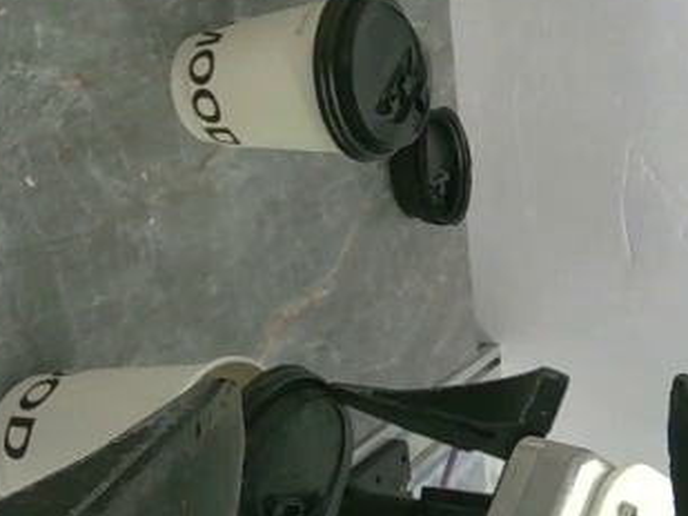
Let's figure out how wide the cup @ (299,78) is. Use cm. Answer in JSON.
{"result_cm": 7.3}
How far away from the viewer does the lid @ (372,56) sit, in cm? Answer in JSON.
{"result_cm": 47.5}
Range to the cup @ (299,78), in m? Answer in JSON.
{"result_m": 0.467}
